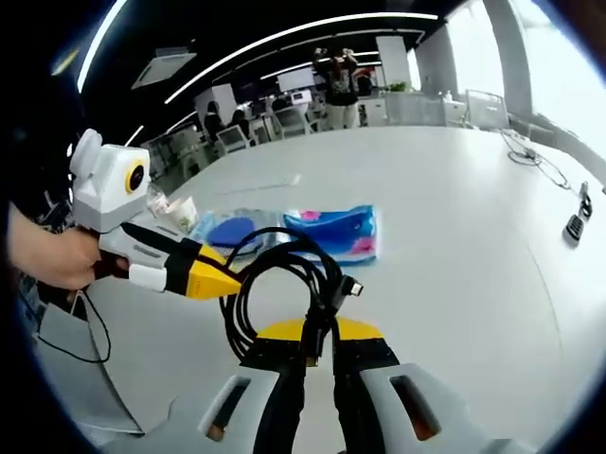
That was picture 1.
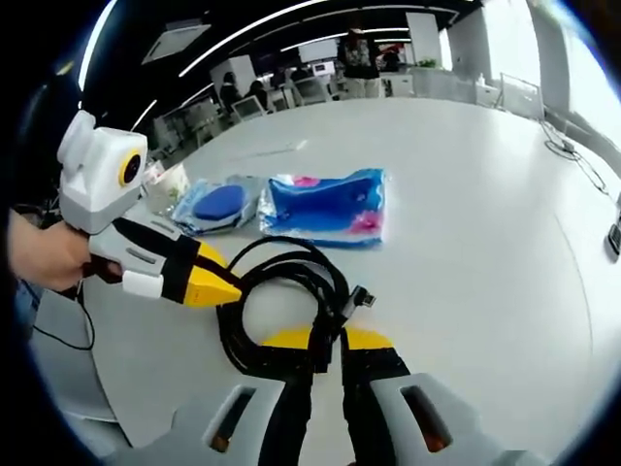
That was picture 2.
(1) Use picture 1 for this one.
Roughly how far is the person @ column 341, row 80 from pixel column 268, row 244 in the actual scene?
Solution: About 260.7 centimetres
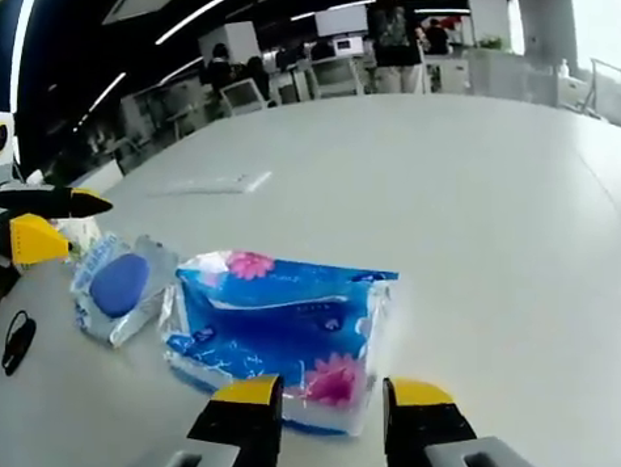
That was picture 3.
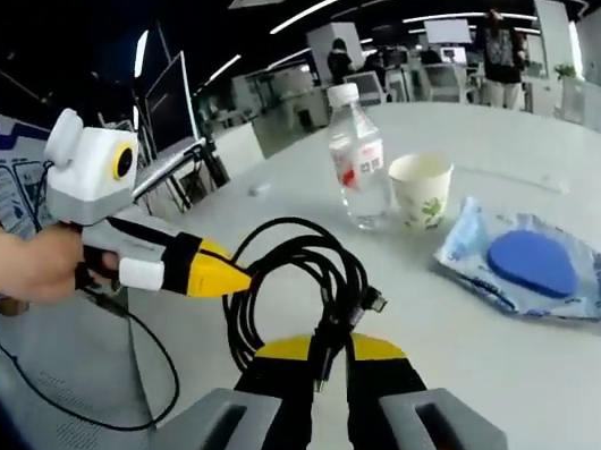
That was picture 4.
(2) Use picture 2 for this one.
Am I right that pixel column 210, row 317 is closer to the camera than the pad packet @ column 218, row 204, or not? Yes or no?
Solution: Yes
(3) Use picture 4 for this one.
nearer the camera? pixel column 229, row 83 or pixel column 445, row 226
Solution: Pixel column 445, row 226
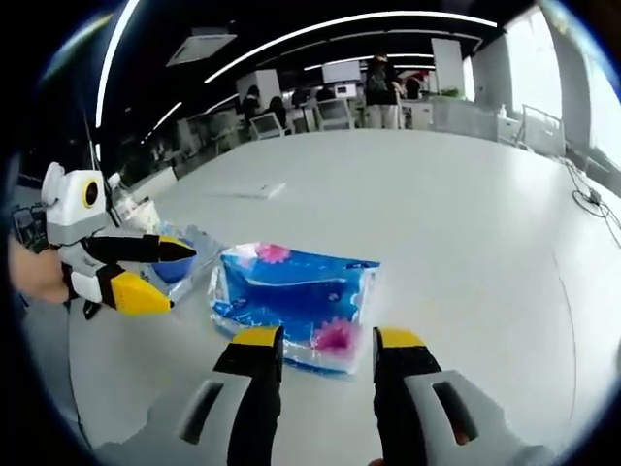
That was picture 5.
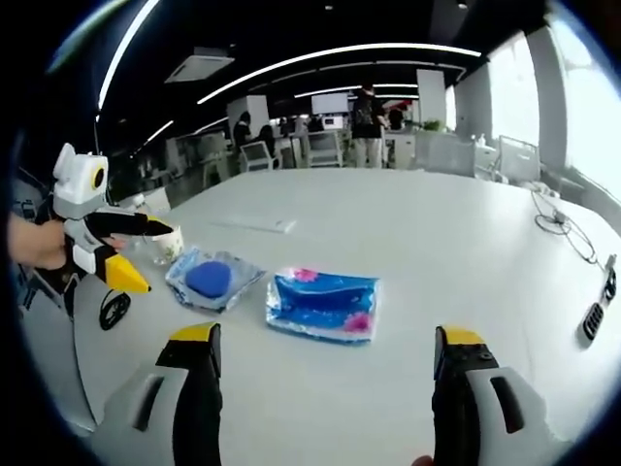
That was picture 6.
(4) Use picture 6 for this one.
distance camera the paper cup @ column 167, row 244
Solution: About 33.2 centimetres
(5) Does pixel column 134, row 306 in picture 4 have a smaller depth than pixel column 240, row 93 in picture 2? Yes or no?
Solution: Yes
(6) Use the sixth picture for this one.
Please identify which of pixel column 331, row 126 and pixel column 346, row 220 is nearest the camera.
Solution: Pixel column 346, row 220
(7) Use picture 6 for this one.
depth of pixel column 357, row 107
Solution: About 217.6 centimetres
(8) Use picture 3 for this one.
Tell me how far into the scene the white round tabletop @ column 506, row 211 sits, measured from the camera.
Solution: About 19.8 centimetres
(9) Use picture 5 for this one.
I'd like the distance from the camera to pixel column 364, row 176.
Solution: About 35.3 centimetres
